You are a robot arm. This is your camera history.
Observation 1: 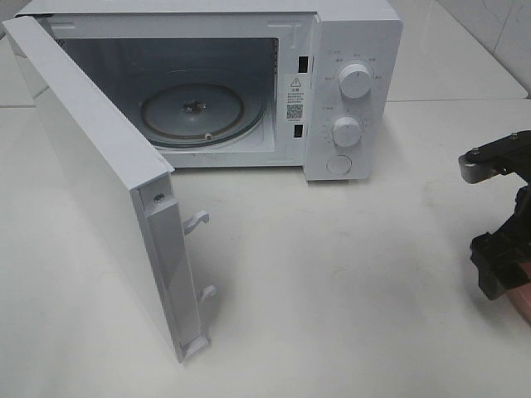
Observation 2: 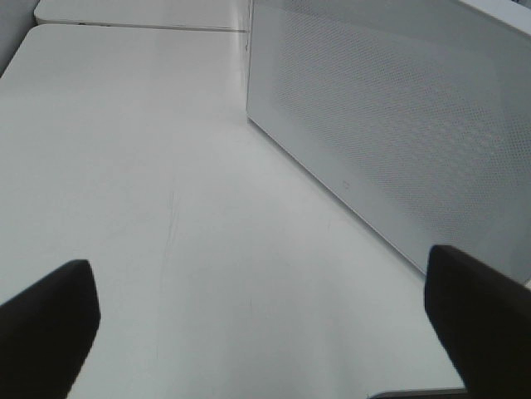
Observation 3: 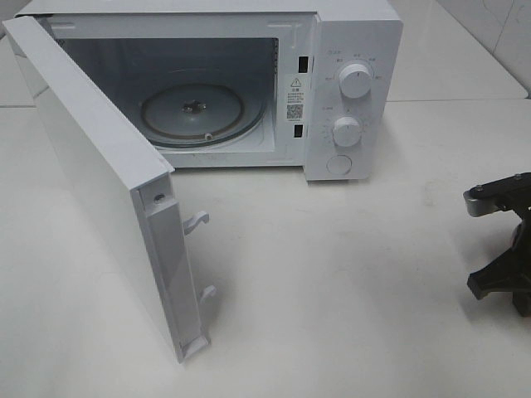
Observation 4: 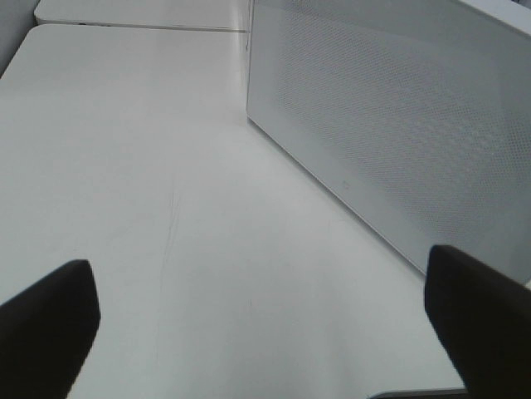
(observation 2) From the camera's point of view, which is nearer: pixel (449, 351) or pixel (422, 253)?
pixel (449, 351)
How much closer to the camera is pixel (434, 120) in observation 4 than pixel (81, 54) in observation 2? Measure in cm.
32.0
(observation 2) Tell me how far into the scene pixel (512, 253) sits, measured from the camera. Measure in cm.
33.1
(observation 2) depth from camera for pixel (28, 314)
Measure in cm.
8.9
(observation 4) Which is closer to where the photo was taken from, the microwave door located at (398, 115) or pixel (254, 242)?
microwave door located at (398, 115)
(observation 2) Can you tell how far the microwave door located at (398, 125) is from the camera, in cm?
36.3
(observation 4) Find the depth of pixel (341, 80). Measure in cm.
39.1
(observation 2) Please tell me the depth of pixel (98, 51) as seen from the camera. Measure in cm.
65.9
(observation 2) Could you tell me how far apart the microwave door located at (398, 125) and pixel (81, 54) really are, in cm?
52.1
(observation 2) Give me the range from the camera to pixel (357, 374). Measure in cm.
36.7
